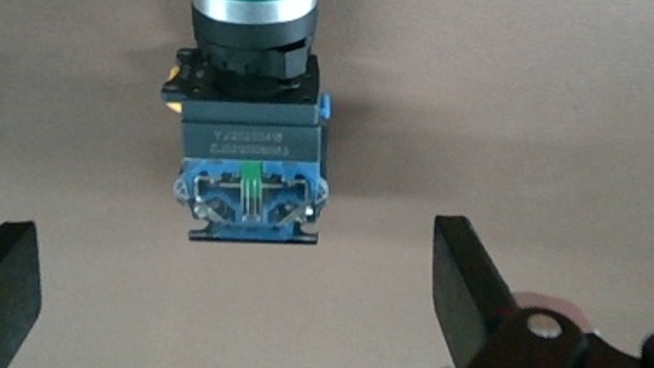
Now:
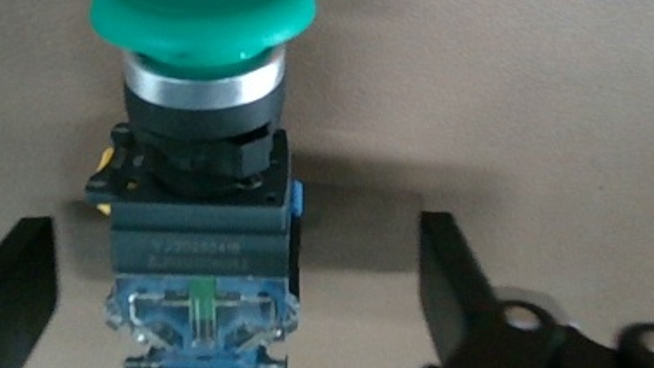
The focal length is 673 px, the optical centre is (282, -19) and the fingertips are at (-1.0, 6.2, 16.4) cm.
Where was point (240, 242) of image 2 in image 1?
[282, 132]
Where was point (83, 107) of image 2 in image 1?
[152, 37]
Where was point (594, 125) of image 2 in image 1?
[569, 53]
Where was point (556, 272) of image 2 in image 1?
[539, 179]
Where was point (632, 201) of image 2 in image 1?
[601, 118]
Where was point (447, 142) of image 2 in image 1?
[447, 67]
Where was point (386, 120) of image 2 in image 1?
[397, 48]
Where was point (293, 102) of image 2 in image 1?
[322, 34]
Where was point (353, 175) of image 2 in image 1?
[371, 95]
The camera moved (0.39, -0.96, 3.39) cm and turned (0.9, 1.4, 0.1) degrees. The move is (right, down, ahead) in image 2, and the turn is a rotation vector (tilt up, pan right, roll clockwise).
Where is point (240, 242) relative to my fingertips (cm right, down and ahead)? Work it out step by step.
Match in image 1: (282, 132)
Lens distortion: small
Corrected for the turn = (282, 132) rotated by (-0.9, -1.4, -0.1) degrees = (266, 143)
Shift in y = 143 - 242 = -99 px
Pixels from centre = 143 - (-19) = 162 px
Depth = (focal length · move down - pixels from centre · move ahead) / shift = (673 · (-0.96) - 162 · 3.39) / (-99) = (-646.08 - 549.18) / (-99) = -1195.26 / (-99) = 12.1 cm
Right of the camera = (x - centre x) · depth / focal length = (240 - 282) · 12.1 / 673 = -0.8 cm
Down from the camera = (y - centre y) · depth / focal length = (242 - (-19)) · 12.1 / 673 = 4.7 cm
Offset = (right, down, depth) - fingertips = (-0.8, 4.7, 12.1) - (-1.0, 6.2, 16.4) = (0.2, -1.5, -4.3) cm
Would the fingertips close on that exact spot? no
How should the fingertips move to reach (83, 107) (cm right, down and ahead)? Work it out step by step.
Match in image 1: (152, 37)
Lens distortion: small
Corrected for the turn = (152, 37) rotated by (-0.9, -1.4, -0.1) degrees = (135, 48)
Shift in y = 48 - 107 = -59 px
Pixels from centre = 48 - (-19) = 67 px
Depth = (focal length · move down - pixels from centre · move ahead) / shift = (673 · (-0.96) - 67 · 3.39) / (-59) = (-646.08 - 227.13) / (-59) = -873.21 / (-59) = 14.8 cm
Right of the camera = (x - centre x) · depth / focal length = (83 - 282) · 14.8 / 673 = -4.4 cm
Down from the camera = (y - centre y) · depth / focal length = (107 - (-19)) · 14.8 / 673 = 2.8 cm
Offset = (right, down, depth) - fingertips = (-4.4, 2.8, 14.8) - (-1.0, 6.2, 16.4) = (-3.4, -3.4, -1.6) cm
Would the fingertips close on that exact spot? no
